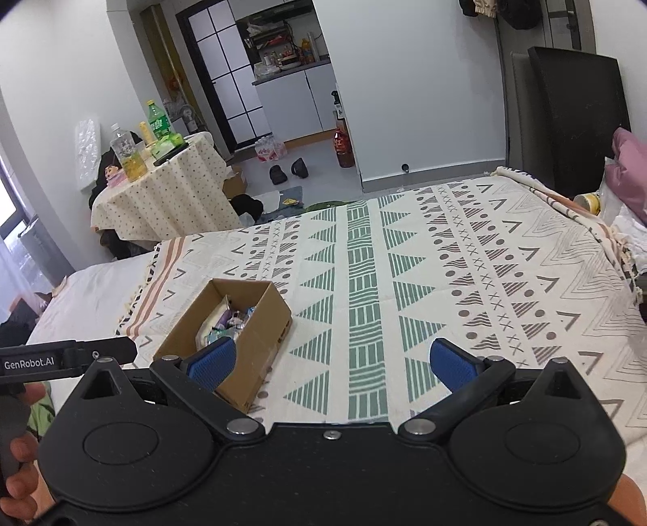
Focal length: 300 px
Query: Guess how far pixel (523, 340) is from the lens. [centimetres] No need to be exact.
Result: 35 centimetres
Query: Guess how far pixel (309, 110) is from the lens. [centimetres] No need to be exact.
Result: 245 centimetres
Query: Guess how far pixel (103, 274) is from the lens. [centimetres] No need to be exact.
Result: 91 centimetres
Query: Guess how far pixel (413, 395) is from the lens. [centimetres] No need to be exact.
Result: 35 centimetres
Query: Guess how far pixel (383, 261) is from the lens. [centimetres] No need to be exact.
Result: 57 centimetres
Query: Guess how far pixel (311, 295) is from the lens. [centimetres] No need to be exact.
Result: 56 centimetres
